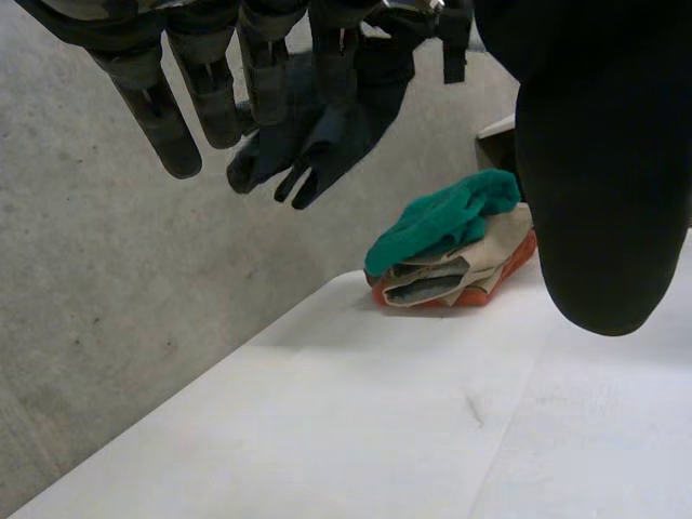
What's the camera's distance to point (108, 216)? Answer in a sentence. The z-distance from the camera to point (108, 216) is 25.5 inches.
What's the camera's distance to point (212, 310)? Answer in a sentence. The z-distance from the camera to point (212, 310) is 30.0 inches.
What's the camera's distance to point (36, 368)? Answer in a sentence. The z-distance from the camera to point (36, 368) is 22.1 inches.
